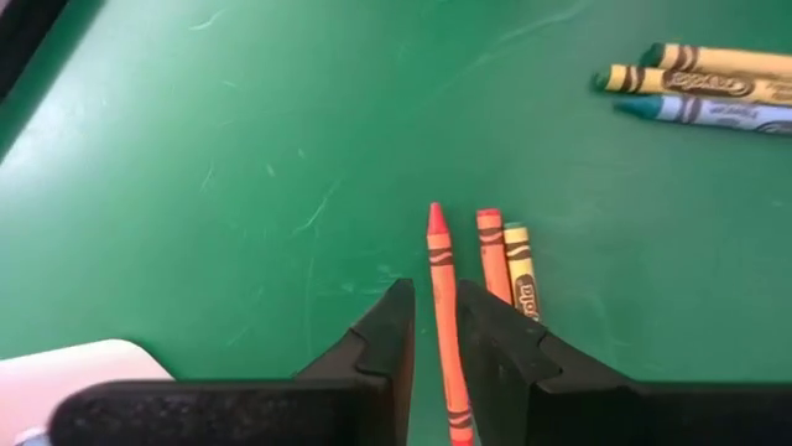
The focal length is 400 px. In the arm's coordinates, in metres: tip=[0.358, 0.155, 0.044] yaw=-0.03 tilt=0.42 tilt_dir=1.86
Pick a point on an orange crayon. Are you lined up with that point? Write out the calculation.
Orange crayon: at (438, 237)
Going straight down, the gripper lands at: (441, 283)
Offset right in the picture ≈ -0.001 m
Offset up in the picture ≈ 0.017 m
Picture right, in the arm's axes = (cos(yaw), sin(yaw)) = (cos(-0.03), sin(-0.03)) = (1.000, -0.030)
Picture up, in the arm's axes = (-sin(yaw), cos(yaw)) = (0.030, 1.000)
Move = offset right × picture right + offset up × picture up = -0.001 × (1.000, -0.030) + 0.017 × (0.030, 1.000) = (0.000, 0.017) m
New position = tip + move = (0.358, 0.155) + (0.000, 0.017) = (0.358, 0.172) m
Length of the move = √(0.000² + 0.017²) = 0.017 m
Lined up (within 0.02 m)? 0.017 < 0.02, so yes
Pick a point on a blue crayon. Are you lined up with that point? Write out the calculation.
Blue crayon: at (677, 109)
Going straight down, the gripper lands at: (441, 283)
Offset right in the picture ≈ 0.082 m
Offset up in the picture ≈ 0.060 m
Picture right, in the arm's axes = (cos(yaw), sin(yaw)) = (cos(-0.03), sin(-0.03)) = (1.000, -0.030)
Picture up, in the arm's axes = (-sin(yaw), cos(yaw)) = (0.030, 1.000)
Move = offset right × picture right + offset up × picture up = 0.082 × (1.000, -0.030) + 0.060 × (0.030, 1.000) = (0.084, 0.058) m
New position = tip + move = (0.358, 0.155) + (0.084, 0.058) = (0.442, 0.213) m
Length of the move = √(0.084² + 0.058²) = 0.102 m
Lined up (within 0.02 m)? 0.102 ≥ 0.02, so no
